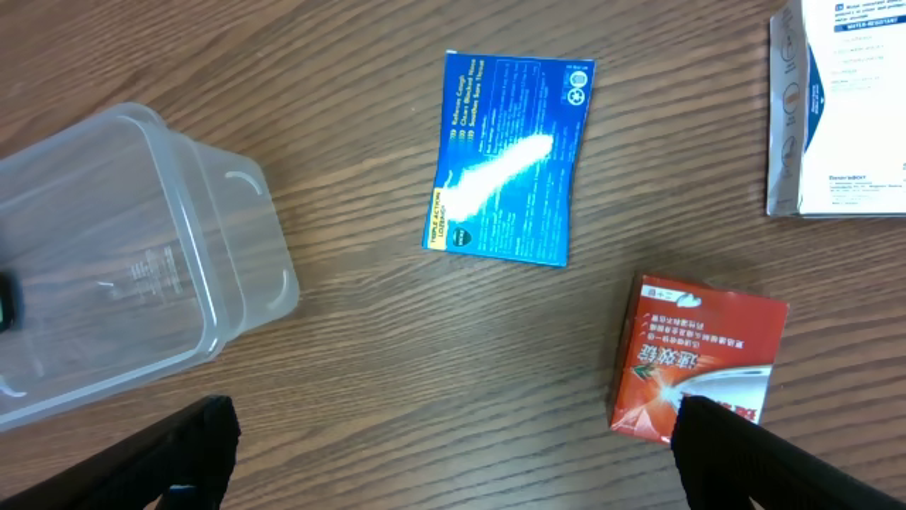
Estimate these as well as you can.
Q: To put the red box at x=702, y=332 where the white box at x=838, y=40 is, should it go right or left in the photo?
A: right
Q: Is the width of the blue box at x=517, y=98 over 20 cm?
A: no
Q: Relative to the container at x=146, y=264, is the blue box at x=517, y=98 on the left or the right in the image?
A: right
Q: hey, quick one: if someone slid the container at x=146, y=264 over to the white box at x=838, y=40, would it be getting closer to the camera or farther from it?
A: closer
